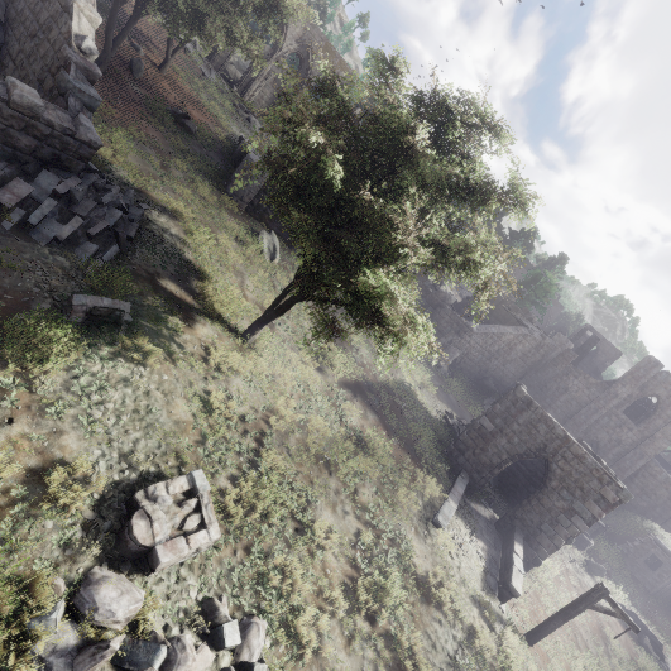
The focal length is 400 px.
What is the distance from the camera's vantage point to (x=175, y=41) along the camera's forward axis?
32365mm

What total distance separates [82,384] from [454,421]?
68.8ft

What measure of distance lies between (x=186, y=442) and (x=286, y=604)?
13.0 feet

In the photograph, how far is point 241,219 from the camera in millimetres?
21281

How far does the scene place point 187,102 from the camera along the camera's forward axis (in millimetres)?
25630

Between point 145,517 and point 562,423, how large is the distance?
1454 inches

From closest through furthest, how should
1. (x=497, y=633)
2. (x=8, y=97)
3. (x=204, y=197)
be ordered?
(x=8, y=97) → (x=497, y=633) → (x=204, y=197)

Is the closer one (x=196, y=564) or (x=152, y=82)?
(x=196, y=564)

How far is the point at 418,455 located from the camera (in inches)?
633

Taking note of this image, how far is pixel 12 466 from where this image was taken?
6.53 metres

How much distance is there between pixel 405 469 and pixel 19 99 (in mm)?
15271

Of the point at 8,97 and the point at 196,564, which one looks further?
the point at 8,97

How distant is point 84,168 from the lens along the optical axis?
450 inches

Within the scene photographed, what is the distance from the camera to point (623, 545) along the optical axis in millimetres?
25995

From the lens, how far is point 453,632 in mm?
10867

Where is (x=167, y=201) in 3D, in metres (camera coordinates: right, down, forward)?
(-6.60, -5.30, 16.12)

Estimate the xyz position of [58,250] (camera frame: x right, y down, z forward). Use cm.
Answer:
(-699, -215, 1046)

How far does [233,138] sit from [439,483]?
2603cm

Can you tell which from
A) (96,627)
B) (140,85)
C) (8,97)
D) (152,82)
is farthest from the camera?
(152,82)

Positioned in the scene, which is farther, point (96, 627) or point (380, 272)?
point (380, 272)

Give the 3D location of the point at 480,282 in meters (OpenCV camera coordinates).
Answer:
(3.58, -1.30, 9.76)

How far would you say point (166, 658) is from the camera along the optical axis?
6004mm

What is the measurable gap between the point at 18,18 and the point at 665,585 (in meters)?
42.1
